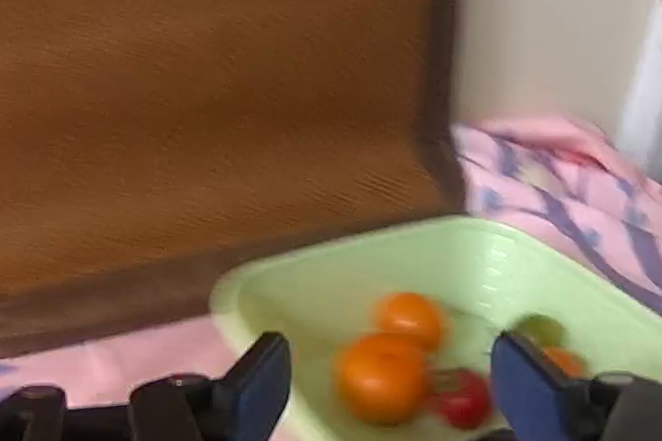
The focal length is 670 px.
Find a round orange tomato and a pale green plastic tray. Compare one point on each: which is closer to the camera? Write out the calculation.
Round orange tomato: at (382, 379), depth ≈ 27.1 cm
Pale green plastic tray: at (482, 269), depth ≈ 36.0 cm
Comparison: 27.1 < 36.0
Closer: round orange tomato
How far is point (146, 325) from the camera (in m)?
0.322
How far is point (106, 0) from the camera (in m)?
0.322
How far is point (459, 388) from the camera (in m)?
0.275
